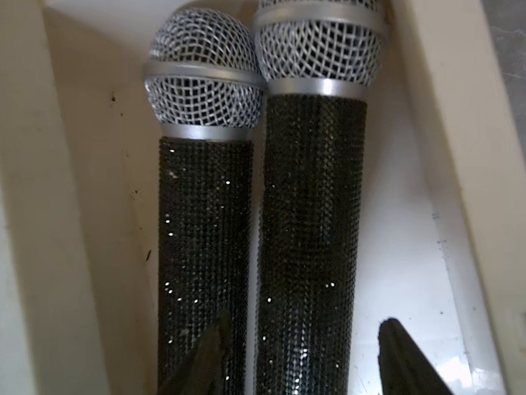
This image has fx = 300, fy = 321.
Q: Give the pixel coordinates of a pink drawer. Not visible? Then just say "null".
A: null
